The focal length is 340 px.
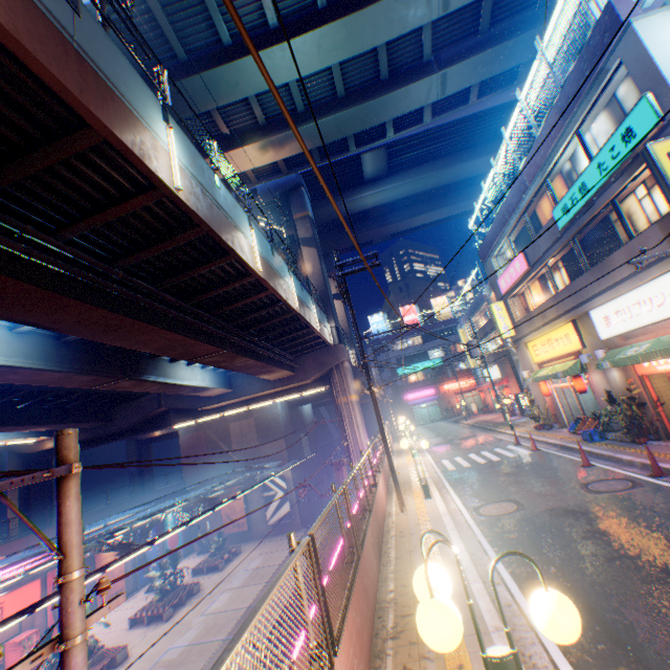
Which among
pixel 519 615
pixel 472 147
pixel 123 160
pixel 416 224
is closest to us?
pixel 519 615

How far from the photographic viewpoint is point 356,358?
135 ft

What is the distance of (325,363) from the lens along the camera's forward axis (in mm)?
26688

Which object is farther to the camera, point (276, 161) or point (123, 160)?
point (276, 161)

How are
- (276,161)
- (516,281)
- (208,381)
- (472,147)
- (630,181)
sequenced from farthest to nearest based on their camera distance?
(472,147) → (276,161) → (208,381) → (516,281) → (630,181)

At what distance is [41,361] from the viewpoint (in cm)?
1280

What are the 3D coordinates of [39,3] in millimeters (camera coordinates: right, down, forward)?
(-4586, -5138, 5195)

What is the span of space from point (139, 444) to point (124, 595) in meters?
48.1

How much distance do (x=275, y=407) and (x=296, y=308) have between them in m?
22.4

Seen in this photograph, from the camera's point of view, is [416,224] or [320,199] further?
[416,224]

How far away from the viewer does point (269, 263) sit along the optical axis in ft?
48.0

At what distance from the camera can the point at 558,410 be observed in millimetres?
19672

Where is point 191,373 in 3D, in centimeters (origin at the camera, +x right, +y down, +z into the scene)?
(-961, 255, 2238)

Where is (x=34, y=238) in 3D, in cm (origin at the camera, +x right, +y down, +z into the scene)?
(-682, -219, 759)

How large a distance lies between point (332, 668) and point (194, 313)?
13026 millimetres

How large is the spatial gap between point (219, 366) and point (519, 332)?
61.0 ft

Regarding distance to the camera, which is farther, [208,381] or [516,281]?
[208,381]

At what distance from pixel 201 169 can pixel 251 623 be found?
35.2 feet

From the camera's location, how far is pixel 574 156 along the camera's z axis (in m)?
13.3

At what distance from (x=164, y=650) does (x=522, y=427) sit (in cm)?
2511

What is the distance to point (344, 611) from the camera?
13.6 feet

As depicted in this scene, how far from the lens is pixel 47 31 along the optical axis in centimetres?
522

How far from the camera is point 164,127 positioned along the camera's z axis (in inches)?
323
